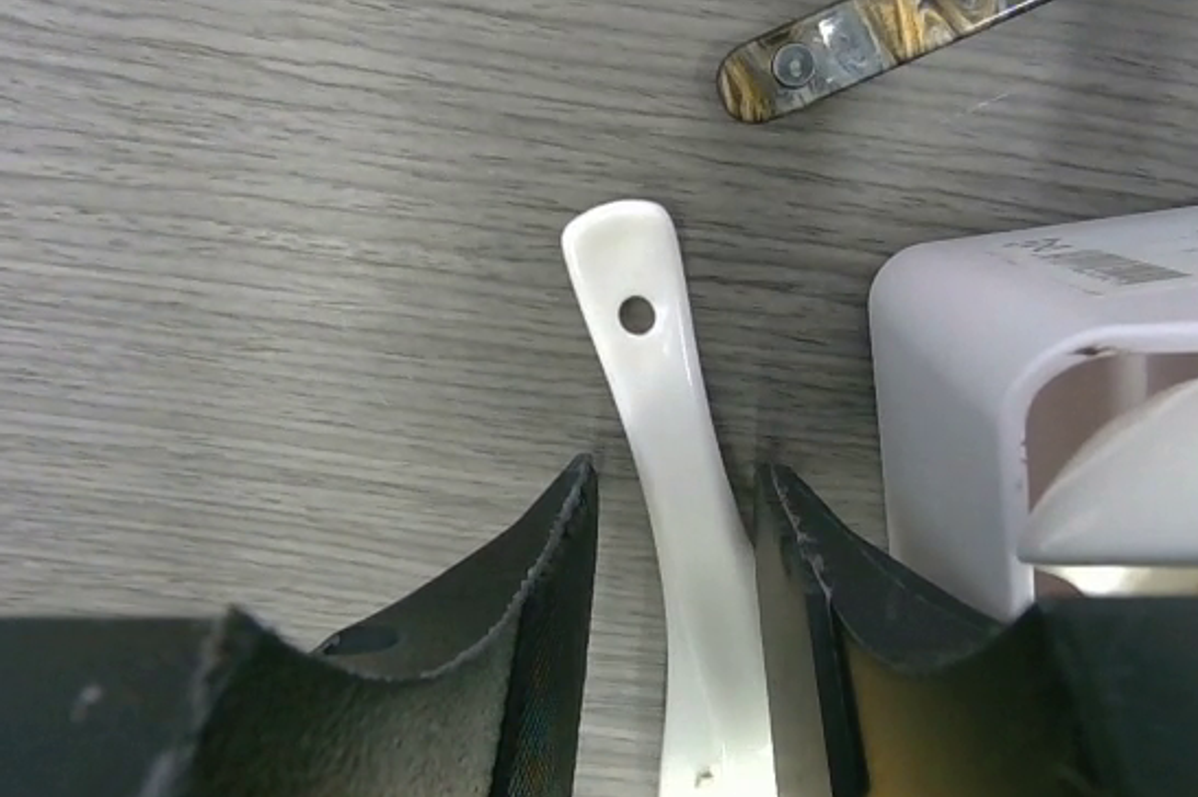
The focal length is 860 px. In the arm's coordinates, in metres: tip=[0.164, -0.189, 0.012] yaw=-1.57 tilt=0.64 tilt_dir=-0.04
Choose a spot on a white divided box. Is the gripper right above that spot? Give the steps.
White divided box: at (1015, 340)
Spot straight below the gripper: (683, 482)
Error right in the image: about 0.031 m
Error up in the image: about 0.037 m
Image right, in the arm's axes = (cos(yaw), sin(yaw)) = (cos(-1.57), sin(-1.57)) = (0.001, -1.000)
Image up, in the arm's axes = (-sin(yaw), cos(yaw)) = (1.000, 0.001)
Move = error right * image right + error up * image up = 0.031 * (0.001, -1.000) + 0.037 * (1.000, 0.001) = (0.037, -0.031) m
Goal = tip + move = (0.164, -0.189) + (0.037, -0.031) = (0.201, -0.220) m
Length of the move = sqrt(0.037^2 + (-0.031)^2) = 0.048 m
Lined up (within 0.02 m)? 0.048 >= 0.02, so no
